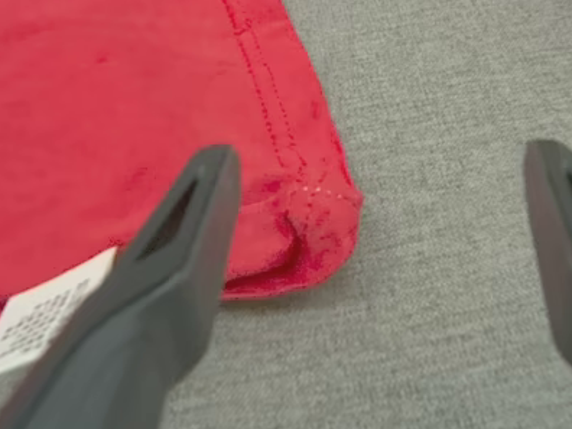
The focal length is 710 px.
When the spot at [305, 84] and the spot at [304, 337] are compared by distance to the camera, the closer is the spot at [304, 337].
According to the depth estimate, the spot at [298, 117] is 18.4 centimetres from the camera.
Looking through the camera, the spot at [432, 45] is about 20.3 centimetres away.
